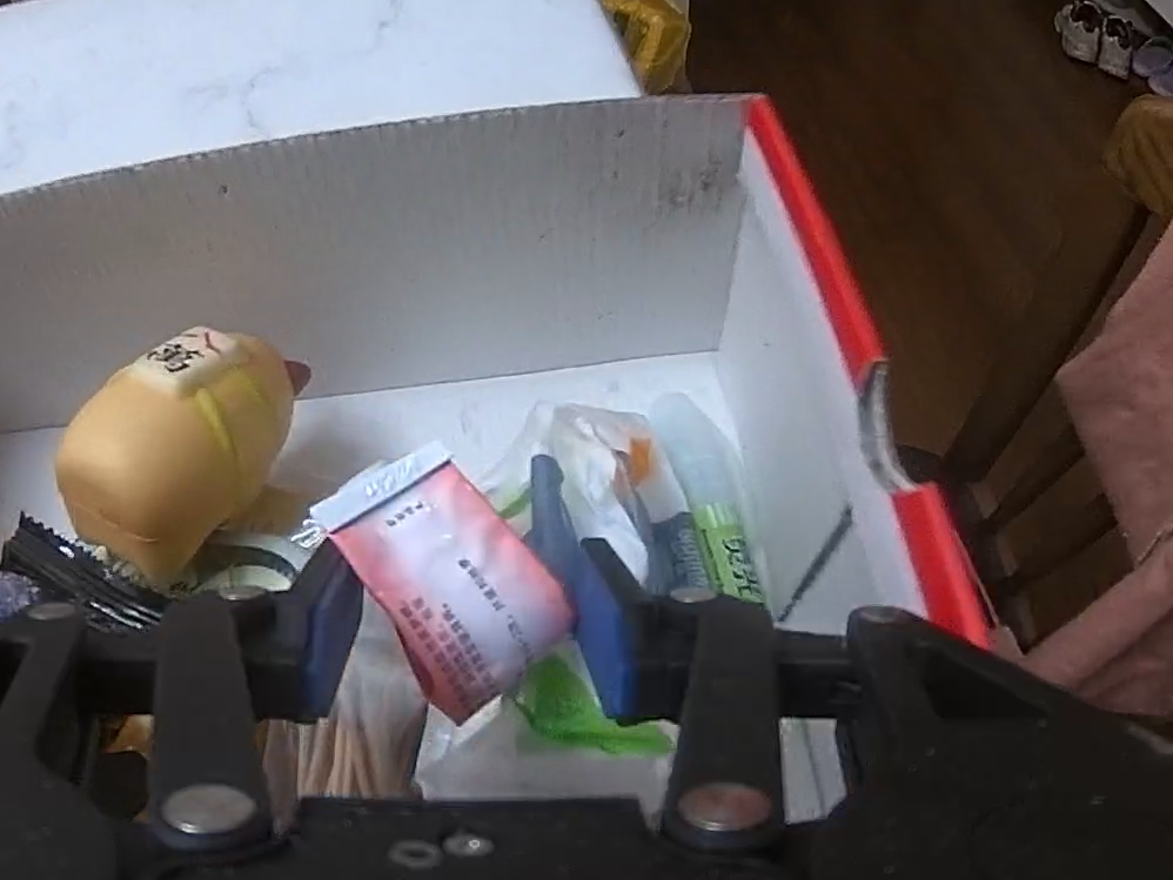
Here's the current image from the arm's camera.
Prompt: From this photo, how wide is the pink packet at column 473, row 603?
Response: 2.4 centimetres

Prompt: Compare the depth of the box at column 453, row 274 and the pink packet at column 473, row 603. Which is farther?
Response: the box

